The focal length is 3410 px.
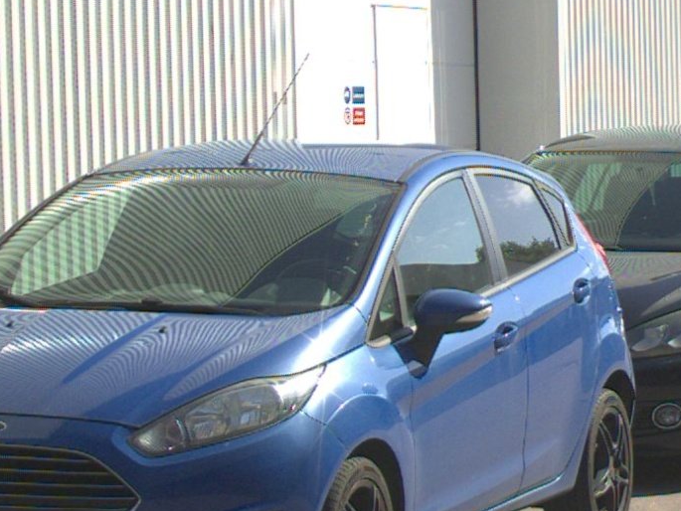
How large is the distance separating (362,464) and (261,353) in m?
0.47

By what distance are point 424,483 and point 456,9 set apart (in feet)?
50.2

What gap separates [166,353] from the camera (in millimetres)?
10000

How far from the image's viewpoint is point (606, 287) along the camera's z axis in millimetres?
12112

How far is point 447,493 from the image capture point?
10.4 metres

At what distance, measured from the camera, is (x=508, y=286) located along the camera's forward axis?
448 inches

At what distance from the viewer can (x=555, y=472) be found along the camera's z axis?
37.3 ft

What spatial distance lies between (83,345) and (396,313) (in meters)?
0.99

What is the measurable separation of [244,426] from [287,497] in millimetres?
232

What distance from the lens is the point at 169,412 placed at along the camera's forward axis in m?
9.61

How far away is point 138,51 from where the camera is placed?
1900 cm

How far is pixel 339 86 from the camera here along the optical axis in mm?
23244

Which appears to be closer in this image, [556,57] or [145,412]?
[145,412]

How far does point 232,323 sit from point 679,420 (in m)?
4.12

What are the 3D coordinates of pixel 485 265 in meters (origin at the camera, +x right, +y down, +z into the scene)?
(0.49, 0.03, 11.48)

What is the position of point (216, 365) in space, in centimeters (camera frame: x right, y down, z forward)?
(-36, 31, 986)

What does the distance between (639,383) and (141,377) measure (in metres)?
3.13

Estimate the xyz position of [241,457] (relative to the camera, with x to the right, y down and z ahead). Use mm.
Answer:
(-278, 562, 9541)

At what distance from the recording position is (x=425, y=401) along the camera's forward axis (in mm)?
10242
